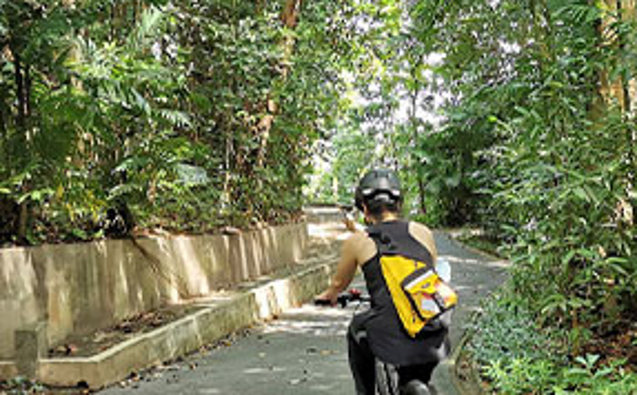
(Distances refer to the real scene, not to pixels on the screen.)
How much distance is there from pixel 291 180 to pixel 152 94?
9.49 metres

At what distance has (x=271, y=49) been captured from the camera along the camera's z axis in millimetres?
16353

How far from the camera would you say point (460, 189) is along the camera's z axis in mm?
36792

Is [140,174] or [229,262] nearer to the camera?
[140,174]

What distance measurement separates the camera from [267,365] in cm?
1102

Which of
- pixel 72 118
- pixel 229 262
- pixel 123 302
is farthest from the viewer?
pixel 229 262

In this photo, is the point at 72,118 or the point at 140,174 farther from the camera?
the point at 140,174

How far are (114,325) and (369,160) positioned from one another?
4132 centimetres

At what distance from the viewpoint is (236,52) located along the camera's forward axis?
1592 cm

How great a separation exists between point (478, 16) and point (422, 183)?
23.9 metres

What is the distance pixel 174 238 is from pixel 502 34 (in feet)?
23.7

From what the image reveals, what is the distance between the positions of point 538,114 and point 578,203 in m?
1.09

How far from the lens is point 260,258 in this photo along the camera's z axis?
65.2 feet

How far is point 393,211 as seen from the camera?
5.49 meters

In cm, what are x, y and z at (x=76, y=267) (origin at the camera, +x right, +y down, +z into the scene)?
(-284, 85, 1153)

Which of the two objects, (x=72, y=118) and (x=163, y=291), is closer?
(x=72, y=118)

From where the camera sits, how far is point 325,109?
69.3 ft

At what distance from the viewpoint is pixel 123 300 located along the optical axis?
42.1 ft

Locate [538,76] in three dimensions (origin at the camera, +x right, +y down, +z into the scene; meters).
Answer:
(2.41, -1.33, 9.93)

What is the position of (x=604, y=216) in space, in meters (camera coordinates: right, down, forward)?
(2.62, 0.17, 8.16)

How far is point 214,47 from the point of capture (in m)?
16.9

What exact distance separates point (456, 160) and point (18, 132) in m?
26.6

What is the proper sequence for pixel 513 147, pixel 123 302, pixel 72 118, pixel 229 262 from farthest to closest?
pixel 229 262 > pixel 123 302 > pixel 72 118 > pixel 513 147
